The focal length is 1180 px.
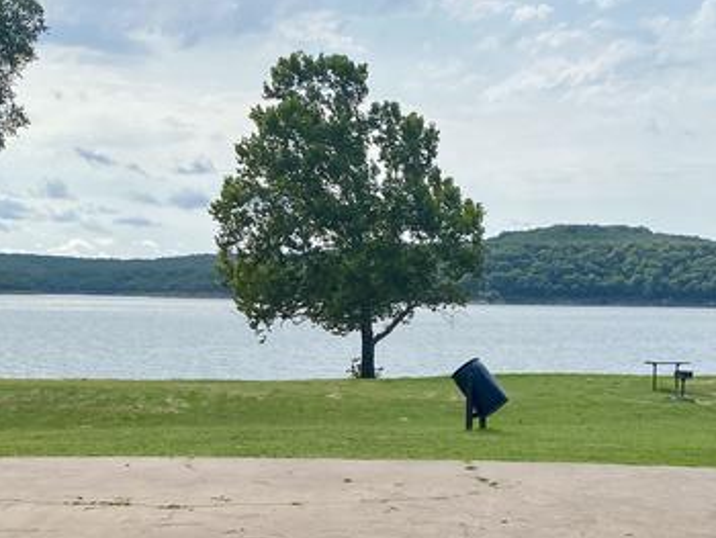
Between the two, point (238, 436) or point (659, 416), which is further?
point (659, 416)

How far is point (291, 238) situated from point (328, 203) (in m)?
1.71

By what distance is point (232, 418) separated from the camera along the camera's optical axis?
1975cm

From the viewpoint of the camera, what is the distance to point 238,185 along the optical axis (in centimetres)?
3931

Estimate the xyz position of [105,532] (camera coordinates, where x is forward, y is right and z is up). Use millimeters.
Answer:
(7517, -1632, -1705)

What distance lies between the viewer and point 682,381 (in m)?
24.5

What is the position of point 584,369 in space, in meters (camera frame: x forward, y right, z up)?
(45.11, 8.64, -3.85)

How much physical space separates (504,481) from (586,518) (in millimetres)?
1753

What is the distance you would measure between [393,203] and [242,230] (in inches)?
203

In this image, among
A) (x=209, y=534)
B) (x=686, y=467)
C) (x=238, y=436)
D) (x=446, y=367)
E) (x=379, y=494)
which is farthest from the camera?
(x=446, y=367)

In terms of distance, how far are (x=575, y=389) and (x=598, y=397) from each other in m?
2.00

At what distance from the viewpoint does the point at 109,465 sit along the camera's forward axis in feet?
35.8

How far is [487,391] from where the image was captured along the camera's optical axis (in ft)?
55.3

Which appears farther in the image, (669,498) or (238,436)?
(238,436)

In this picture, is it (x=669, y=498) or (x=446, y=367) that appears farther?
(x=446, y=367)

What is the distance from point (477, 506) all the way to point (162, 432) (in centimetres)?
791

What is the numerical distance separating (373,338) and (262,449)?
2729 centimetres

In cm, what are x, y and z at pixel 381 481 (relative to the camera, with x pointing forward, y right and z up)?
(998, 20, -182)

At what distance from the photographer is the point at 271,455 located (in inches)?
485

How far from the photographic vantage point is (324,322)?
39290mm

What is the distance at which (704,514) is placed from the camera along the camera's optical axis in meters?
8.70

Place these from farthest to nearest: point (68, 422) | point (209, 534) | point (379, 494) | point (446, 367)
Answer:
point (446, 367)
point (68, 422)
point (379, 494)
point (209, 534)

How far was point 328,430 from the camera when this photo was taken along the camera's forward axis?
53.6 ft
